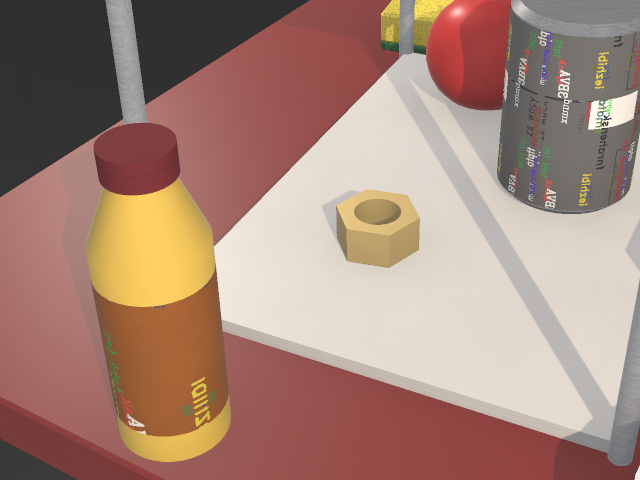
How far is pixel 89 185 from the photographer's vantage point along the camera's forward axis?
2.058ft

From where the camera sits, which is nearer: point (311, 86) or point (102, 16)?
point (311, 86)

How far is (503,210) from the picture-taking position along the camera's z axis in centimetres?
58.2

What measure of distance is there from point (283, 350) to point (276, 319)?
0.054 feet

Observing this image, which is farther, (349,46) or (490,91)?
(349,46)

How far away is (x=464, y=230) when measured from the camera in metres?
0.567

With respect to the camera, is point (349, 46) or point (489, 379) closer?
point (489, 379)

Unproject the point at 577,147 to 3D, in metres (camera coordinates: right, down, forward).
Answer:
(0.132, -0.048, 0.548)

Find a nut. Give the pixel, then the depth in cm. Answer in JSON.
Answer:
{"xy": [377, 238], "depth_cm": 53.3}

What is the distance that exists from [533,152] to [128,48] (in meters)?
0.228

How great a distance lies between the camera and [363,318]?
1.671 ft

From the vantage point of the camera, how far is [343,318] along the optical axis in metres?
0.510

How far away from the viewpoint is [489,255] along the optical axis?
54.8 centimetres

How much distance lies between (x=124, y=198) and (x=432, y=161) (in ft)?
0.913

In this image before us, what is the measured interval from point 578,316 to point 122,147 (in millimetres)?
240

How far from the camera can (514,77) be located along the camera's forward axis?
1.811ft

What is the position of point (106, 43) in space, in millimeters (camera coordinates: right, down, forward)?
(-585, -538, 2922)

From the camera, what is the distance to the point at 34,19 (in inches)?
120.81
